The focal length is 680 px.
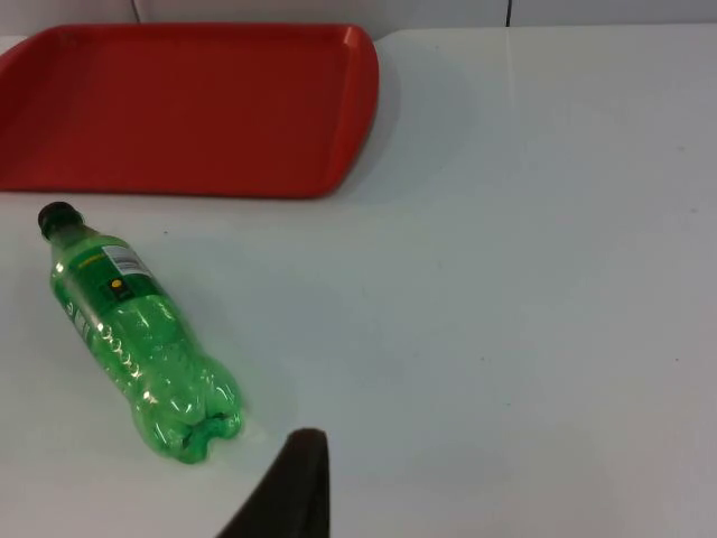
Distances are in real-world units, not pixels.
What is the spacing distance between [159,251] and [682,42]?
1.792 feet

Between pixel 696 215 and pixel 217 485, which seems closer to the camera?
pixel 217 485

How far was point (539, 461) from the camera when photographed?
0.412 metres

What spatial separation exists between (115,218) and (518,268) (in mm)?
330

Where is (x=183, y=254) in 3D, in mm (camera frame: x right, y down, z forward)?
(-137, -27, 540)

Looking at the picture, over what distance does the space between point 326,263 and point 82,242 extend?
174 millimetres

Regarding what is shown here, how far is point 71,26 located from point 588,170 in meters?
0.553

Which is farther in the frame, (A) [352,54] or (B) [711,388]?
(A) [352,54]

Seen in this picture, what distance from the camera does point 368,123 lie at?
23.84 inches

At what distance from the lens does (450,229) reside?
1.773 feet

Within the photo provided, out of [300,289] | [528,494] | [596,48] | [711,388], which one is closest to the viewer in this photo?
[528,494]

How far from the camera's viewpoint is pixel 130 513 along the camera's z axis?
0.407 meters

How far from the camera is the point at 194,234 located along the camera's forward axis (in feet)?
1.818

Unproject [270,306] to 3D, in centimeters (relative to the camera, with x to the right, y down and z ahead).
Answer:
(-6.4, 1.3, 50.1)

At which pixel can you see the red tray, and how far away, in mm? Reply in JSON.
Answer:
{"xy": [192, 107], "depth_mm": 661}

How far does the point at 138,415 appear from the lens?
411 mm

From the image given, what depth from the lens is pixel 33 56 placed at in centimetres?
69.8

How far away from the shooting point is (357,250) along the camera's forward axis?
0.532 metres
